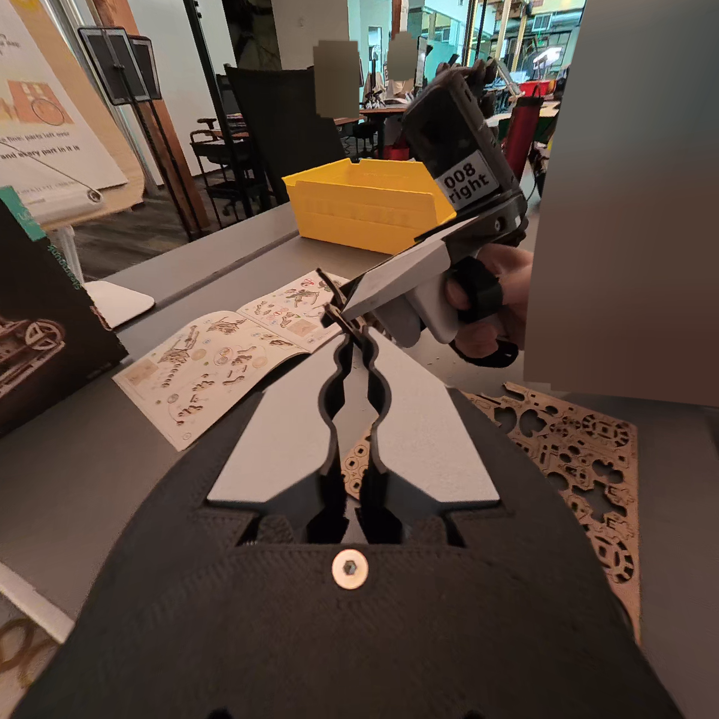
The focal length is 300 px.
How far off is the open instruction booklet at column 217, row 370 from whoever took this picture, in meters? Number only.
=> 0.294
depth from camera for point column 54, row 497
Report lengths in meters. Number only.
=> 0.216
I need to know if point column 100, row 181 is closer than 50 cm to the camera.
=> yes
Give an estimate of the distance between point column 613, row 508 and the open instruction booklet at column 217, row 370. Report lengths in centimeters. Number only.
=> 33.1
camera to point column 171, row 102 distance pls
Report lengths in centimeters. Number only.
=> 390.6
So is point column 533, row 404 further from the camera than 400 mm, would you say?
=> no
